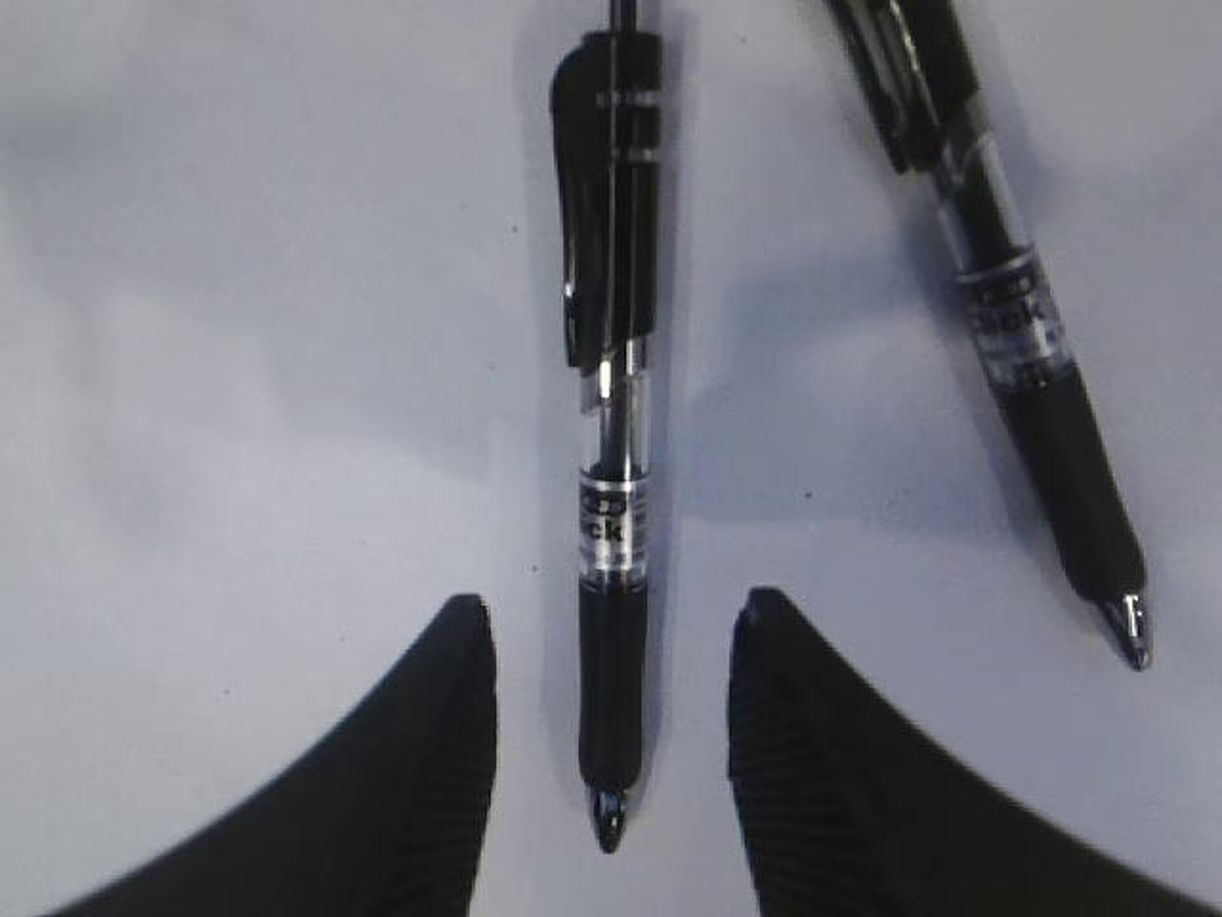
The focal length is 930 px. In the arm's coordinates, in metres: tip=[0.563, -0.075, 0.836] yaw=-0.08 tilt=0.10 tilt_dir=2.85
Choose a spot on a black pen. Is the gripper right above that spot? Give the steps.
Black pen: at (909, 56)
Spot straight below the gripper: (620, 508)
Gap right in the image ~ 0.038 m
Gap up in the image ~ 0.066 m
Image right, in the arm's axes = (cos(yaw), sin(yaw)) = (cos(-0.08), sin(-0.08)) = (0.997, -0.080)
Image up, in the arm's axes = (-sin(yaw), cos(yaw)) = (0.080, 0.997)
Move = gap right * image right + gap up * image up = 0.038 * (0.997, -0.080) + 0.066 * (0.080, 0.997) = (0.043, 0.063) m
New position = tip + move = (0.563, -0.075) + (0.043, 0.063) = (0.606, -0.012) m
Distance to move = sqrt(0.043**2 + 0.063**2) = 0.076 m
Lined up (within 0.02 m)? 0.076 >= 0.02, so no
